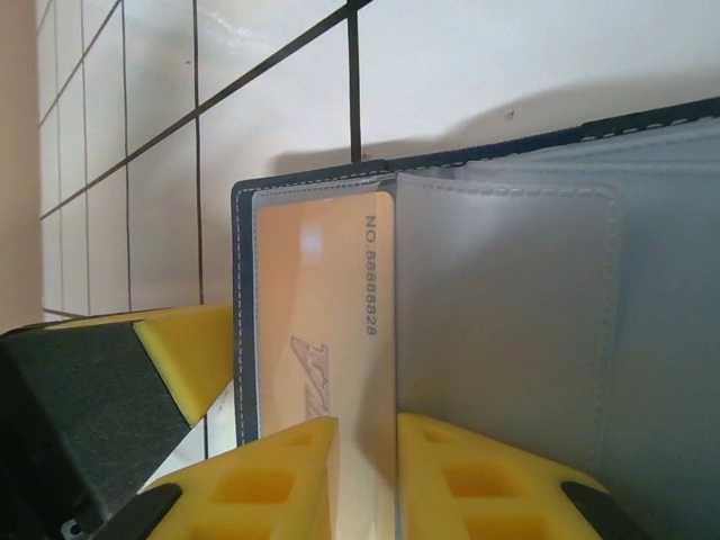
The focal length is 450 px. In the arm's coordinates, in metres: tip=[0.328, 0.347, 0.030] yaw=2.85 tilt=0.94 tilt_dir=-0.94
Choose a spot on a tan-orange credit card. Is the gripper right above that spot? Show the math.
Tan-orange credit card: pixel (326, 276)
Spot straight below the gripper: (383, 434)
Error right in the image ≈ -0.016 m
Error up in the image ≈ 0.035 m
Image right, in the arm's axes = (cos(yaw), sin(yaw)) = (cos(2.85), sin(2.85)) = (-0.958, 0.287)
Image up, in the arm's axes = (-sin(yaw), cos(yaw)) = (-0.287, -0.958)
Move = error right × image right + error up × image up = -0.016 × (-0.958, 0.287) + 0.035 × (-0.287, -0.958) = (0.005, -0.038) m
Goal = tip + move = (0.328, 0.347) + (0.005, -0.038) = (0.333, 0.309) m
Distance to move = √(0.005² + (-0.038)²) = 0.038 m
Lined up (within 0.02 m)? 0.038 ≥ 0.02, so no
